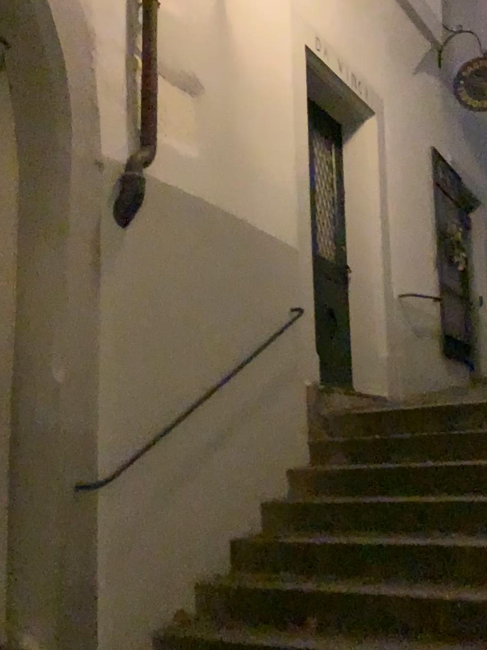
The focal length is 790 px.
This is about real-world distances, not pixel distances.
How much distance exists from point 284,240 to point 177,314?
1.29m

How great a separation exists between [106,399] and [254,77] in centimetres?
238

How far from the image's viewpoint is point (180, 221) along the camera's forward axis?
3967mm

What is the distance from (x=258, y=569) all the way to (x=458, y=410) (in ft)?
5.55

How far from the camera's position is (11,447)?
329 centimetres

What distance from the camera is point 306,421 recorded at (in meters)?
4.91

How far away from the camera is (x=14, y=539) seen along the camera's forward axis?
10.6 feet

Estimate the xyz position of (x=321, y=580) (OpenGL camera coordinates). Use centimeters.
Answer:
(35, -115, -350)

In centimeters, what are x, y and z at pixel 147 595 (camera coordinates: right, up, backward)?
(-42, -118, -343)

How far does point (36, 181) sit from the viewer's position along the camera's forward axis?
349 centimetres

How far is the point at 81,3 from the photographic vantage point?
355 cm

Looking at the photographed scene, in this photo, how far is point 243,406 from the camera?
14.0 ft

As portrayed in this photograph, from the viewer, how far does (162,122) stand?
3.94m

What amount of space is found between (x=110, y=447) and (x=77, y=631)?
29.9 inches

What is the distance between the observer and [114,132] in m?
3.71

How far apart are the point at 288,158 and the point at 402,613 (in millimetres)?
2942

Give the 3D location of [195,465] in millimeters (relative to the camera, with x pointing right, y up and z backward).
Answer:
(-232, -685, -3822)
